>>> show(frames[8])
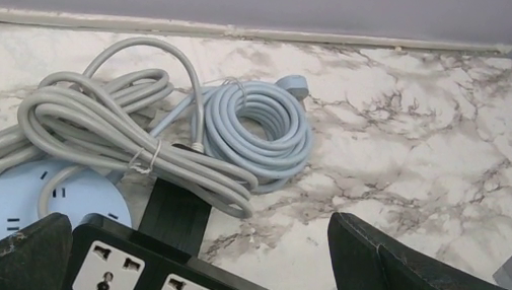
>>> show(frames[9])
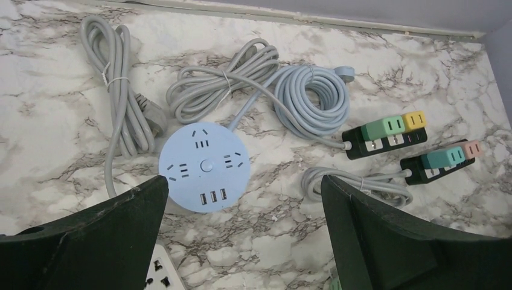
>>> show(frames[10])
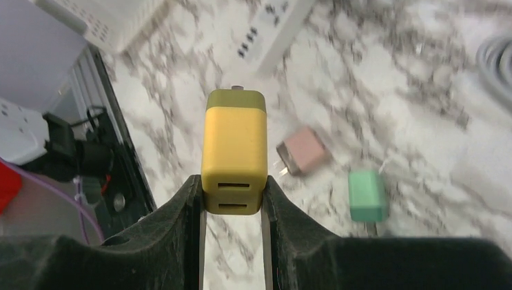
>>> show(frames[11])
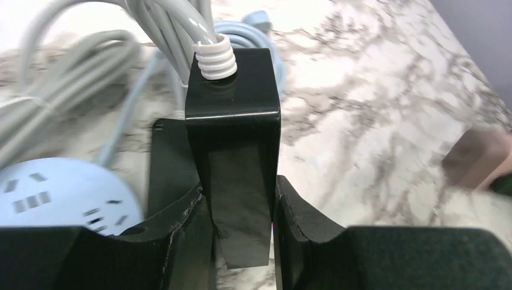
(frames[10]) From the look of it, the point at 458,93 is 277mm from the camera.
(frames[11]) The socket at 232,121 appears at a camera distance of 79mm.
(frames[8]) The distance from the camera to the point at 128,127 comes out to 300mm.
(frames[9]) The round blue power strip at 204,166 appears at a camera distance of 309mm.
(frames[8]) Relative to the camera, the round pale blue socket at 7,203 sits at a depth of 288mm.
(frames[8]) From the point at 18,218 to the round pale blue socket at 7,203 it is 13mm.
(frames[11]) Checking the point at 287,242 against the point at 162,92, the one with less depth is the point at 287,242.
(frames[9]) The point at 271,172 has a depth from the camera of 370mm.
